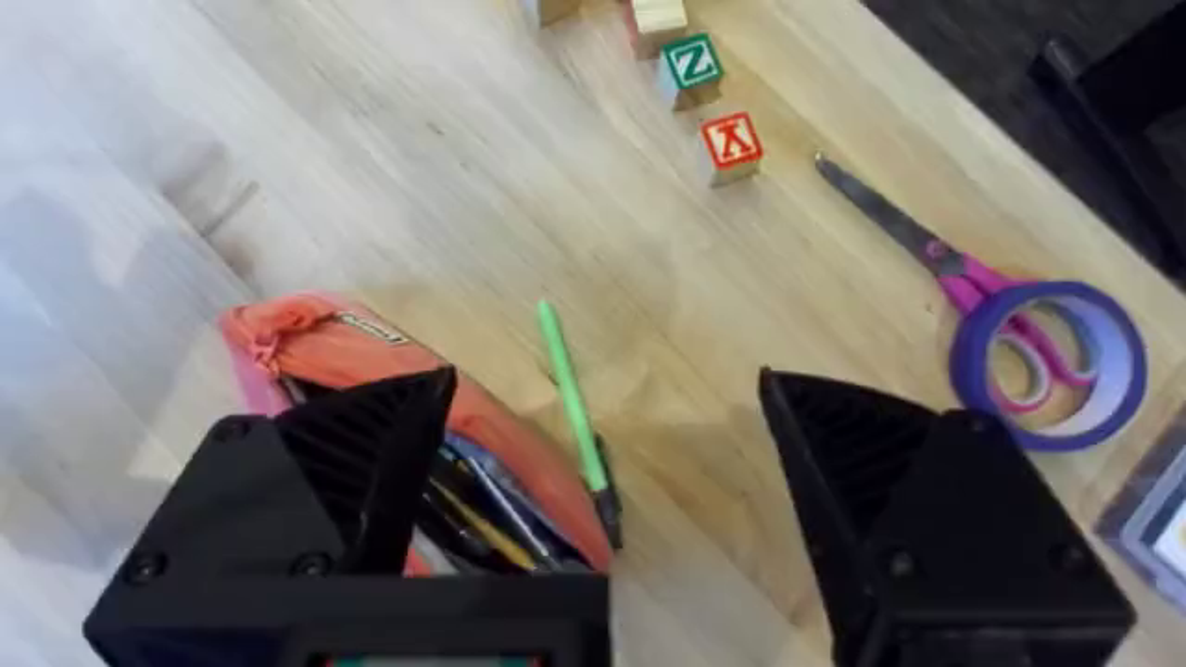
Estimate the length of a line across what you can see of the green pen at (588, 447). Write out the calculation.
Real span: about 14.8 cm
Opposite edges: (541, 300), (620, 547)
Span in pixels = sqrt((620 - 541)^2 + (547 - 300)^2) = 259 px
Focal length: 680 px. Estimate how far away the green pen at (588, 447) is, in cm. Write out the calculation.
Distance from the camera = focal length * real span / span in pixels = 680 * 14.8 / 259 = 38.9 cm
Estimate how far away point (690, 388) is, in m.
0.399
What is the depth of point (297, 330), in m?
0.314
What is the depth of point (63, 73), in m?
0.416
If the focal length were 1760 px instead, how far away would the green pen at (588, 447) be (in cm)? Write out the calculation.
Distance from the camera = focal length * real span / span in pixels = 1760 * 14.8 / 259 = 100.6 cm
